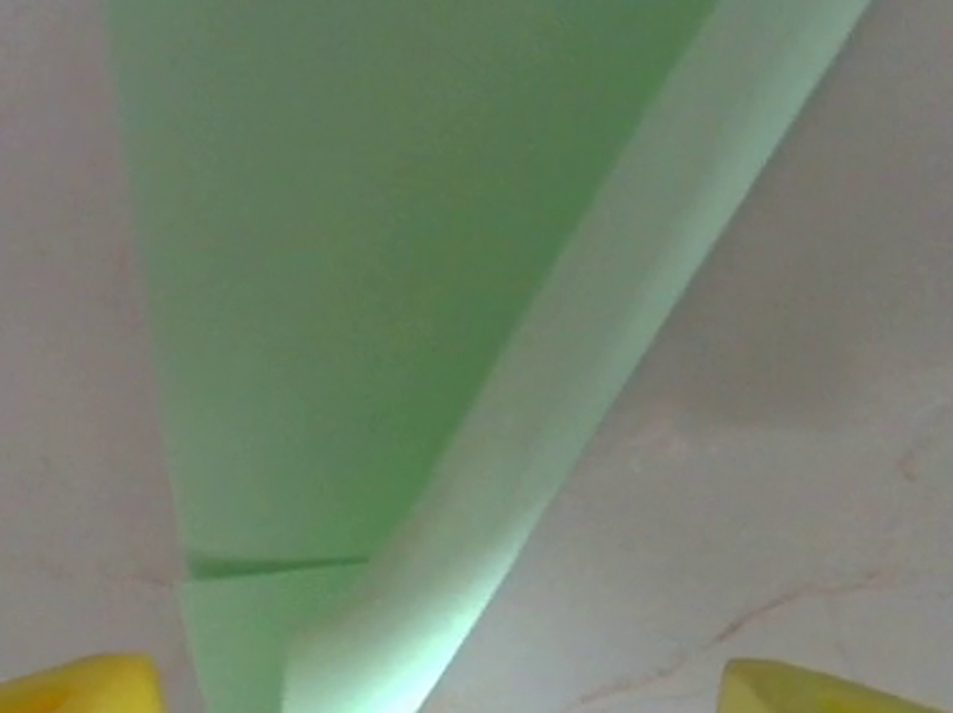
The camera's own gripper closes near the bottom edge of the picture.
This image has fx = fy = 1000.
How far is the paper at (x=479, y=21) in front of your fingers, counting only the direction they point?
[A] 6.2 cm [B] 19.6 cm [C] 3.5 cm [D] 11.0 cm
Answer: C
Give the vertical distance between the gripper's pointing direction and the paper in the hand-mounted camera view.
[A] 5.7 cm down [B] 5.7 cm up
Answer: B
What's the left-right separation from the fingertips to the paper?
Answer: 0.3 cm right
